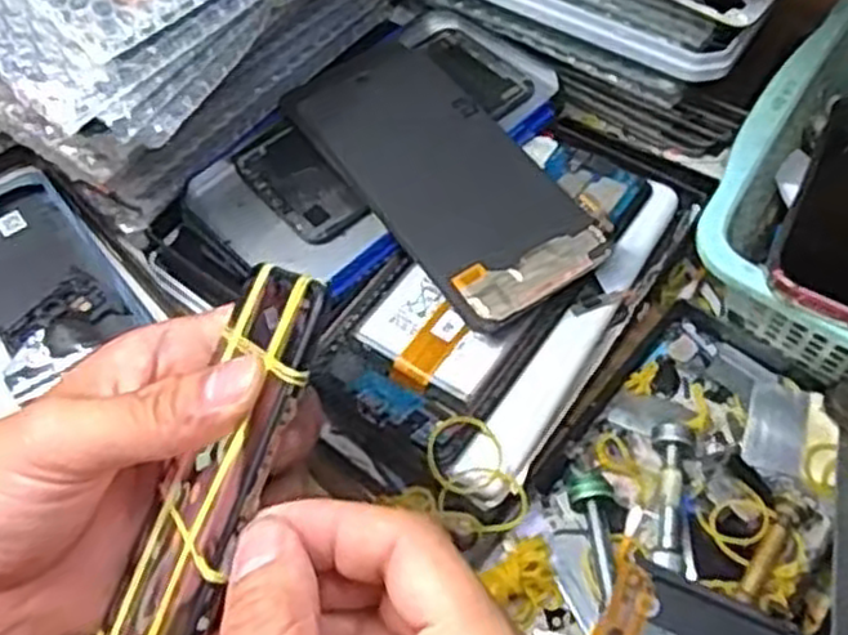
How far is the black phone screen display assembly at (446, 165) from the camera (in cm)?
39.5
